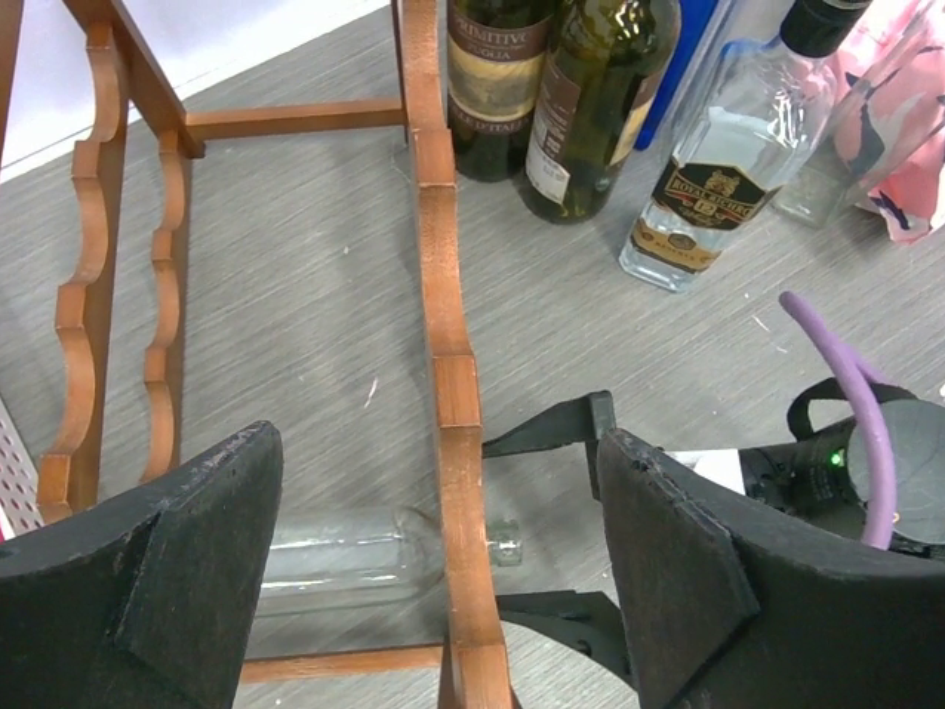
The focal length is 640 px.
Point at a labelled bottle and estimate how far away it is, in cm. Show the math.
Location: (353, 558)
Edge pixels: (343, 511), (351, 607)
Size in the image = sqrt((351 - 343)^2 + (607 - 511)^2) = 96 px
Actual size: about 6.6 cm
Distance from the camera = focal length * actual size / size in the image = 640 * 6.6 / 96 = 44.0 cm
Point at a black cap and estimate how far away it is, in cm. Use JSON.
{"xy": [815, 33], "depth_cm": 29.1}
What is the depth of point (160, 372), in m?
0.457
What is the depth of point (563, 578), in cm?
44.9
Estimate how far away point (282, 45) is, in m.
0.587
